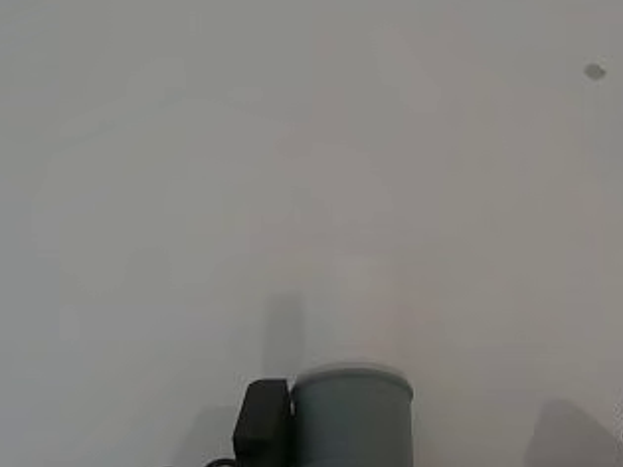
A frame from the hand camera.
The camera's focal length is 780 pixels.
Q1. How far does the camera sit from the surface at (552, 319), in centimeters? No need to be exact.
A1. 19 cm.

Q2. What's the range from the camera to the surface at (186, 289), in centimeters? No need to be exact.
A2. 22 cm.

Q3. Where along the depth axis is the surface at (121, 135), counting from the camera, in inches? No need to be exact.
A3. 10 in.

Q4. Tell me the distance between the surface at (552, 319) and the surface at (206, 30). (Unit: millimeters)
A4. 141 mm.

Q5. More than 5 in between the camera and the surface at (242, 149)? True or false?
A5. True.

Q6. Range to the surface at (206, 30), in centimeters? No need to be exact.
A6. 26 cm.

